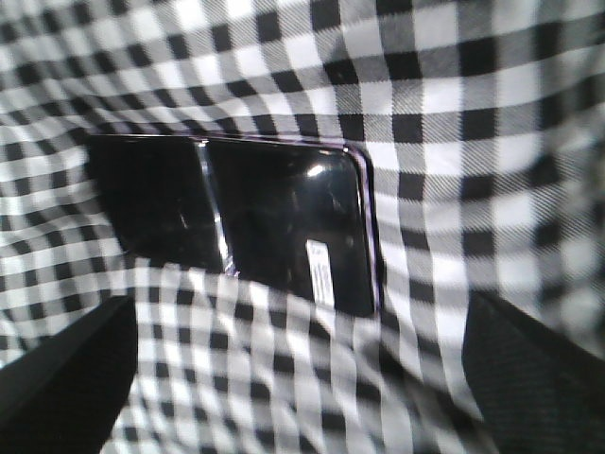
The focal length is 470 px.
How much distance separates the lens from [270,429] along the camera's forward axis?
231mm

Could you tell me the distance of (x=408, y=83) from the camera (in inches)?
5.34

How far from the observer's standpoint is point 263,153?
183 millimetres

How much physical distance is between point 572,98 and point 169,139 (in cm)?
15.7

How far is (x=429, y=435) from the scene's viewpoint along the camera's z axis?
0.183 m

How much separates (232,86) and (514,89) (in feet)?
0.306

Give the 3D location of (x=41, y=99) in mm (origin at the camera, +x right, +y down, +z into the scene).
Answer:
(-127, -55, 226)

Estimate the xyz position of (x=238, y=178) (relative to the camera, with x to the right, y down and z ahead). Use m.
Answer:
(-0.028, -0.015, 0.197)

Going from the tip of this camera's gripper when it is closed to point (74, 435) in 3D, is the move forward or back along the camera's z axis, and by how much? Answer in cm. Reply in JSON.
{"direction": "back", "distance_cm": 3.4}

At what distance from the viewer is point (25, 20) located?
0.196 metres

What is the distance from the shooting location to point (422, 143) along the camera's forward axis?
0.464 feet

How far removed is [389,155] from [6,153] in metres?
0.214

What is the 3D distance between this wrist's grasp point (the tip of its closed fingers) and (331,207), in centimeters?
6.4

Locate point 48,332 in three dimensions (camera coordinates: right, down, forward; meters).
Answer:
(-0.153, 0.071, 0.280)

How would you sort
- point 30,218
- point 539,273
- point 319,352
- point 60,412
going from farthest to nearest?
1. point 30,218
2. point 319,352
3. point 539,273
4. point 60,412

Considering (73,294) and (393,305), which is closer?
(393,305)

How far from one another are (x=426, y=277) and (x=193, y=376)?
150 millimetres

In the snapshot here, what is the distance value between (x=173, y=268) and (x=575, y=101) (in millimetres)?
201

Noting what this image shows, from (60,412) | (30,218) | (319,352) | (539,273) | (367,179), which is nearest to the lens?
(60,412)

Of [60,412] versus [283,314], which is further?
[283,314]

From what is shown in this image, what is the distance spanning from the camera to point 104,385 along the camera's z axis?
9.7 centimetres

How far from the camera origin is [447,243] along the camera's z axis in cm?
14.9

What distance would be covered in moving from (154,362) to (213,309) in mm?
50

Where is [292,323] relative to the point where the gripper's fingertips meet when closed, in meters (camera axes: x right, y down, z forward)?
(-0.006, 0.020, 0.093)

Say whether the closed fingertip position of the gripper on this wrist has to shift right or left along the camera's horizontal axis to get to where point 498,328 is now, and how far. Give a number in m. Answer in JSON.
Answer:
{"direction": "right", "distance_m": 0.041}

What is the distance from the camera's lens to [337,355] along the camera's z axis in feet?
0.672
